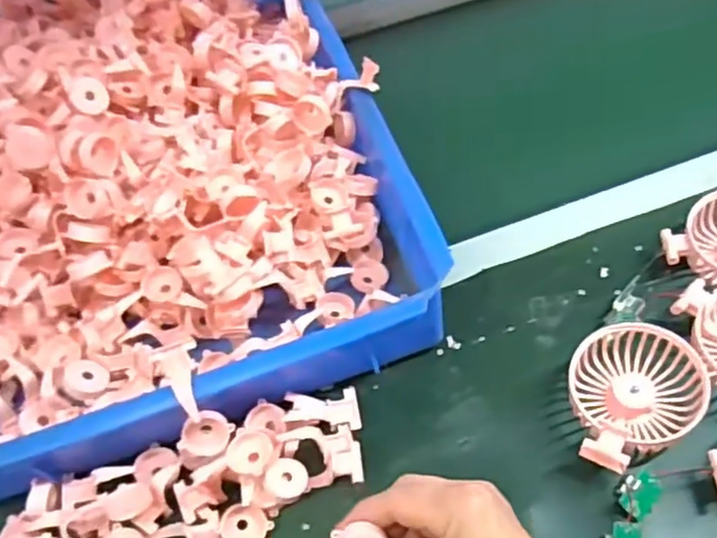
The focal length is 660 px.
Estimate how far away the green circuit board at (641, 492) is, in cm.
42.3
